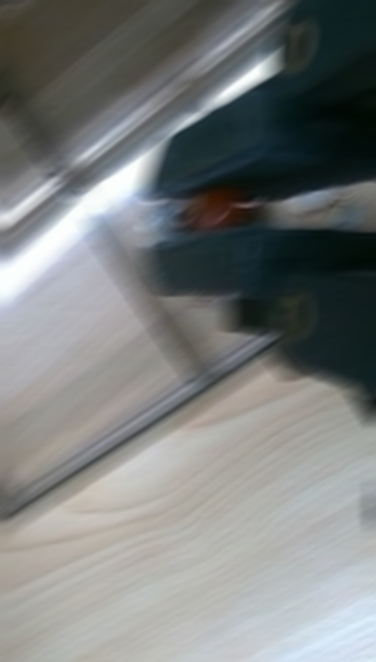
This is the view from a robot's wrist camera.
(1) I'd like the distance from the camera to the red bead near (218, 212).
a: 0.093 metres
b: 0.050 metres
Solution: a
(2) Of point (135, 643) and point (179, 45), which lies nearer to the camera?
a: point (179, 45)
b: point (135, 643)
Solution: a
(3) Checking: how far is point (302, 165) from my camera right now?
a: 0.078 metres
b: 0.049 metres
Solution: a
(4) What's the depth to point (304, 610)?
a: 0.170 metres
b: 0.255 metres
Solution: a
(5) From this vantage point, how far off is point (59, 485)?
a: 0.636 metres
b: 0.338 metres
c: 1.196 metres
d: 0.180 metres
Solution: d
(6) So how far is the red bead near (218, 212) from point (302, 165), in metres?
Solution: 0.019 metres
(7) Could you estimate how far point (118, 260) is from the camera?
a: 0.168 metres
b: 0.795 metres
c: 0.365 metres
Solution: a
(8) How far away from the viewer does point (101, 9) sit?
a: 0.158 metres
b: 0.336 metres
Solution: a
